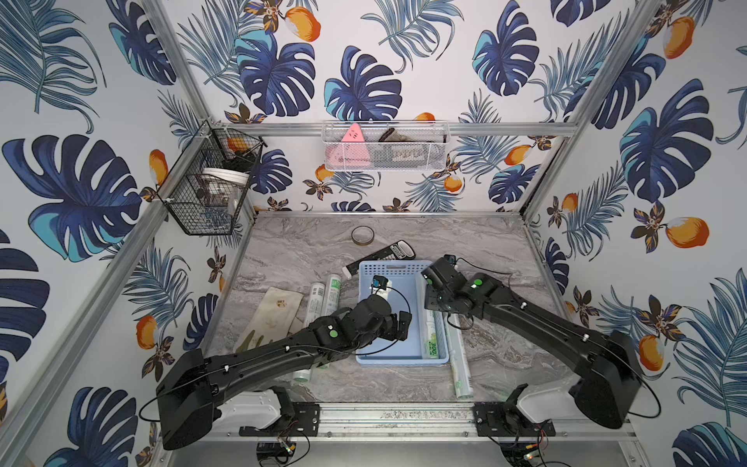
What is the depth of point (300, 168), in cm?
111.7
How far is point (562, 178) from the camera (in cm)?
107.3
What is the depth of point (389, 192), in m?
1.213
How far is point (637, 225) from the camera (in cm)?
74.1
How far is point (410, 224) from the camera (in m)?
1.210
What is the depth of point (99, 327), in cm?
53.7
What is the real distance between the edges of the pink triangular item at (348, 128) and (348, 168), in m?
0.122
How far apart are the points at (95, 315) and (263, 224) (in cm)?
71.8
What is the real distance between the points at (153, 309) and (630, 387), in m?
0.984
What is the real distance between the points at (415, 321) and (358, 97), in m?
0.723
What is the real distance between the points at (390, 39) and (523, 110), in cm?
47.7
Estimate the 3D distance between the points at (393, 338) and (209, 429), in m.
0.382
